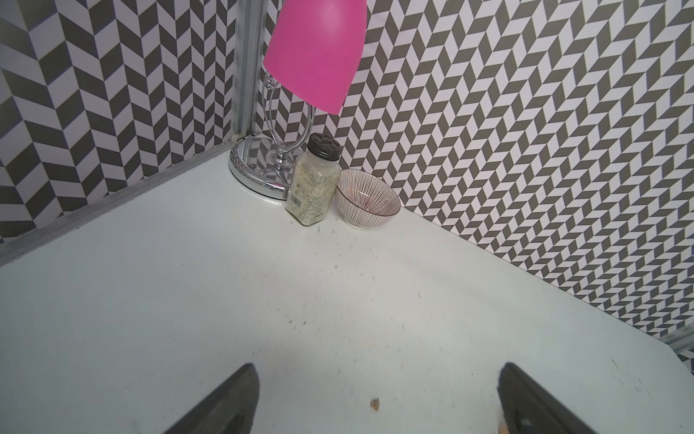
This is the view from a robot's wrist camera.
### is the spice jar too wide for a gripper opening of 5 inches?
No.

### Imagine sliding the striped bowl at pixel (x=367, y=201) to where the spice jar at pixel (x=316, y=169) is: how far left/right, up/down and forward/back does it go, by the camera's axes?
2.4 inches left, 0.8 inches up and 5.0 inches back.

